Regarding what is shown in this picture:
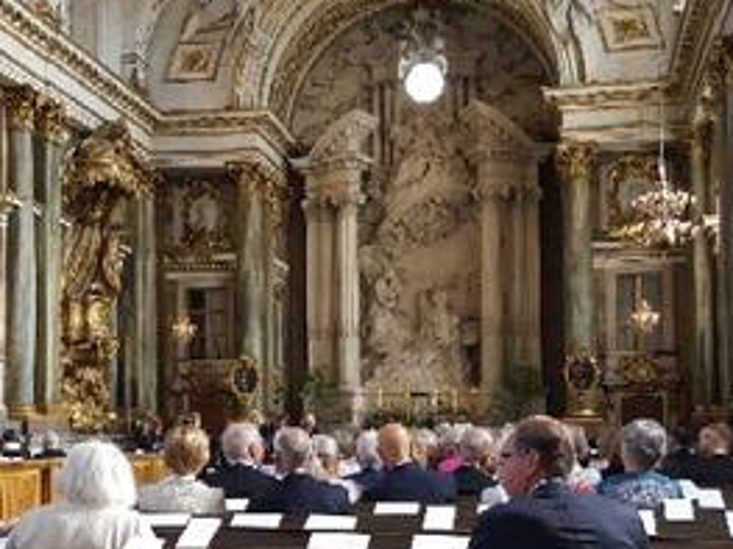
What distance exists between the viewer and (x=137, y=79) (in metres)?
23.2

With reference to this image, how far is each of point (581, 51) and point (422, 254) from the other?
512cm

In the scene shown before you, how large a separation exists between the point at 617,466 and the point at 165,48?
51.0 feet

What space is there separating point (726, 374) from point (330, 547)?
1539 cm

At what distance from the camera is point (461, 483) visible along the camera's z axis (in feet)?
27.5

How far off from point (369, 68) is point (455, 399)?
22.1 ft

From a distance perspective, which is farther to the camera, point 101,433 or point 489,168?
point 489,168

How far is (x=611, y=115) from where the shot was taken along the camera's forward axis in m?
23.2

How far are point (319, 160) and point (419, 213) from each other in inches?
86.8

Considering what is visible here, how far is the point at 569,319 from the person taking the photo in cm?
2322

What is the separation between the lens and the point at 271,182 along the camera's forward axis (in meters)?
25.0

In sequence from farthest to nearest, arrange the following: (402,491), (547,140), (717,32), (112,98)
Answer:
(547,140), (112,98), (717,32), (402,491)

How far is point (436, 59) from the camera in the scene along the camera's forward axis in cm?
2585

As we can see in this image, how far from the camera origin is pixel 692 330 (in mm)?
22646

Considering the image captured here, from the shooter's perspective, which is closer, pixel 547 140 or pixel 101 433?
pixel 101 433

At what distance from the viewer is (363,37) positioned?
26770mm

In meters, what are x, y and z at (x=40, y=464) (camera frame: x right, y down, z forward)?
(-3.32, 1.93, 13.53)

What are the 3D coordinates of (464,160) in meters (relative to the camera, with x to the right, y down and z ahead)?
(1.85, -2.17, 25.98)

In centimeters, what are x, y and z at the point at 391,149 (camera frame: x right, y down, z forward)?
(48, -243, 2645)

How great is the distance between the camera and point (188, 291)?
80.0 ft

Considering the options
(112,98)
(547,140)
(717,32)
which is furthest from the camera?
(547,140)

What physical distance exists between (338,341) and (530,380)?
3743 mm
